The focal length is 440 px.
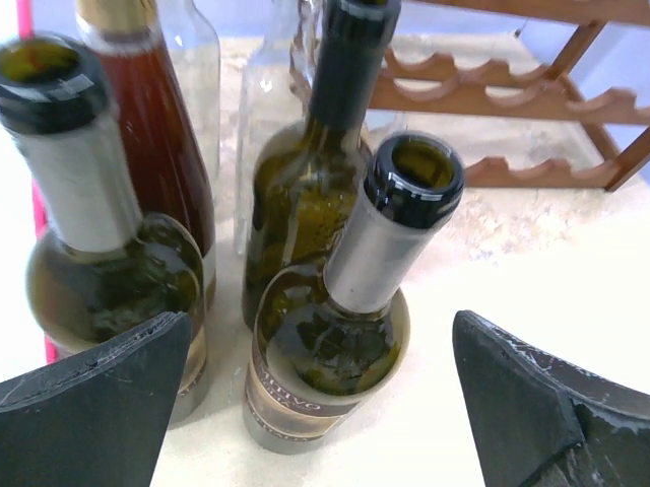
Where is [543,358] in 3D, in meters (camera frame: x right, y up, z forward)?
(0.050, -0.026, 0.097)

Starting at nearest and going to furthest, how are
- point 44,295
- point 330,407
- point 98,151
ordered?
point 98,151 → point 44,295 → point 330,407

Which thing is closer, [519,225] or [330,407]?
[330,407]

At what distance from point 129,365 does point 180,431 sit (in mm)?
262

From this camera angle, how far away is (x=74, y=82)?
0.375 ft

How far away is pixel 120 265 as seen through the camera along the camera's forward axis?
0.172m

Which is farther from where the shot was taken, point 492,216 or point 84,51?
point 492,216

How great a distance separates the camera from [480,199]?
539 mm

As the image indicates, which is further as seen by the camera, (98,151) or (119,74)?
(119,74)

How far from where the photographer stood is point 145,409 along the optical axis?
11.7 cm

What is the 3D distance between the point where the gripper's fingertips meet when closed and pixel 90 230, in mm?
85

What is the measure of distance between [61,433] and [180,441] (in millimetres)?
280

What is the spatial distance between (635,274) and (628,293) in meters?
0.037

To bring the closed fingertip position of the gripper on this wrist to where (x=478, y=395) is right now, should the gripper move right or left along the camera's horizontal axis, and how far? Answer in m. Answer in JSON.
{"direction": "right", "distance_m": 0.044}

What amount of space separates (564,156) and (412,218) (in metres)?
0.610

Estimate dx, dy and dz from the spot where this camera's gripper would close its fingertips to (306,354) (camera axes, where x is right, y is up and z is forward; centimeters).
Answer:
(-0.6, -2.2, 4.2)

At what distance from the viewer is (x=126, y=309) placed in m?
0.180

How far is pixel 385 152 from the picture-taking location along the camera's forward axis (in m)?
0.121

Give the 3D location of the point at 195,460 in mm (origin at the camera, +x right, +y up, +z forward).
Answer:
(-97, -162, 327)

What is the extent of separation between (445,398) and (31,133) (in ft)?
1.221

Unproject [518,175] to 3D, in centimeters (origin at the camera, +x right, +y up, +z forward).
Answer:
(24.7, 8.7, 54.7)

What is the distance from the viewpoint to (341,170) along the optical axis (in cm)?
22.8

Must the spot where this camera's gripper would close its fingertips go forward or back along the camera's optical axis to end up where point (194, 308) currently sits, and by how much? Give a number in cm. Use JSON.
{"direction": "forward", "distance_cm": 5.9}

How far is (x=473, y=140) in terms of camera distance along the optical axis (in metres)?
0.602

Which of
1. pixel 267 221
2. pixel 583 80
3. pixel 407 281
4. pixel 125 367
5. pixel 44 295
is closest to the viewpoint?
pixel 125 367

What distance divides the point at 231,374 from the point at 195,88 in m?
0.226

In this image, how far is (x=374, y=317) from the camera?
17.9 cm
